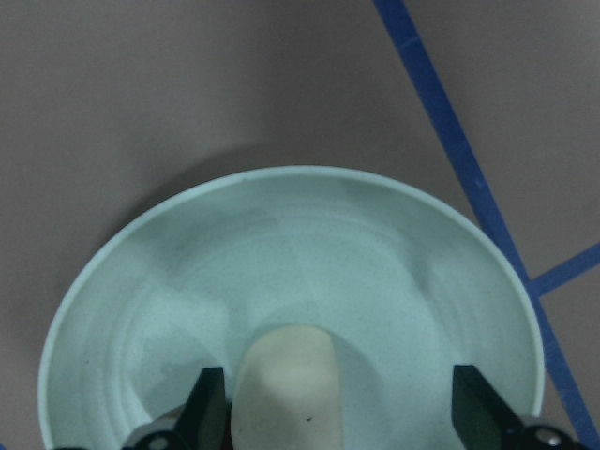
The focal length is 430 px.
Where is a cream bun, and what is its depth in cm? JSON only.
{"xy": [286, 384], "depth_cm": 15.5}
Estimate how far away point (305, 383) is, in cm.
15.5
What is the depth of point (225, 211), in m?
0.164
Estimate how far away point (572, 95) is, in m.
0.175
